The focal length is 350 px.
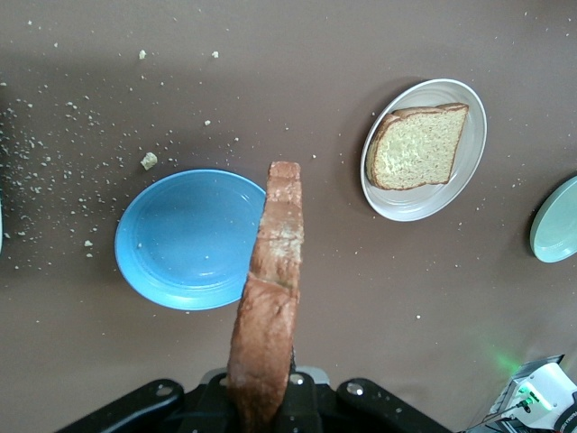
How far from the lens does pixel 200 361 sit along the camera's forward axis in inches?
21.38

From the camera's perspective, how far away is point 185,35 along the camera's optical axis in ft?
1.086

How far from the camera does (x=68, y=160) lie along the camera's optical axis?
1.142 feet

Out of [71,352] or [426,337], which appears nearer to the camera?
[71,352]

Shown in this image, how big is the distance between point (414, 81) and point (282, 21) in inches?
7.25

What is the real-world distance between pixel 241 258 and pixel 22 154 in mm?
260

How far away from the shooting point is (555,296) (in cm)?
82.8

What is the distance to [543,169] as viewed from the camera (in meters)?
0.594

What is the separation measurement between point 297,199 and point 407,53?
36.5 cm

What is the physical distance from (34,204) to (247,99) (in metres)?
0.246

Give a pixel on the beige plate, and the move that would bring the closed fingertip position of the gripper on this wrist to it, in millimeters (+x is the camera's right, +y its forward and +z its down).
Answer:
[471, 166], offset (274, 344, -141)

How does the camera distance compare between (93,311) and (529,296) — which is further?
(529,296)

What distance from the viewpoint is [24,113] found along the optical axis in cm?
31.8

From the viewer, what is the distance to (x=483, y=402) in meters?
0.987

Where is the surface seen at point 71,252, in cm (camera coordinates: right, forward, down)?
(-25.0, 39.3, 3.6)

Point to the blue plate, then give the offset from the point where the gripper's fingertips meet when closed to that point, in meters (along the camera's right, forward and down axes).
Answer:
(179, 239), offset (-0.127, 0.262, -0.039)

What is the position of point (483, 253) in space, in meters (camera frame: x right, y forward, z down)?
(0.360, 0.651, 0.061)

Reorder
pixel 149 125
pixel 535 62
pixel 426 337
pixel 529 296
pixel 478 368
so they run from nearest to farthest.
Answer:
pixel 149 125
pixel 535 62
pixel 426 337
pixel 529 296
pixel 478 368

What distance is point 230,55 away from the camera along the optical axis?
352 millimetres
